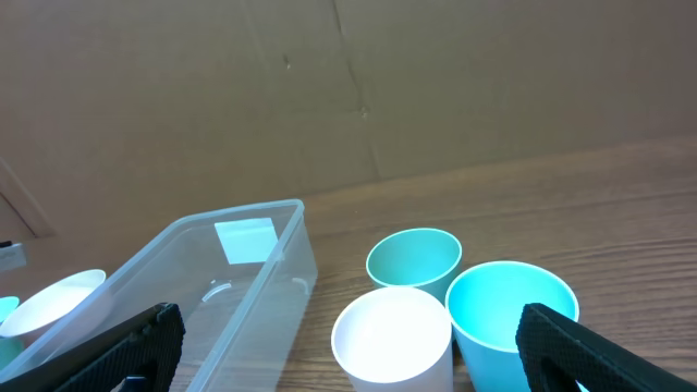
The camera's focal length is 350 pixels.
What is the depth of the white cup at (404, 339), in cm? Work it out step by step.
True span ≈ 7.4 cm
Opposite edges: (331, 339), (450, 339)
Apparent span = 450 - 331 = 119 px
Depth = focal length × true span / apparent span = 350 × 7.4 / 119 = 21.8 cm
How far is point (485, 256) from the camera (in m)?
0.391
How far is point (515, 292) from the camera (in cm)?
25.0
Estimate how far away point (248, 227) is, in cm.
43.8
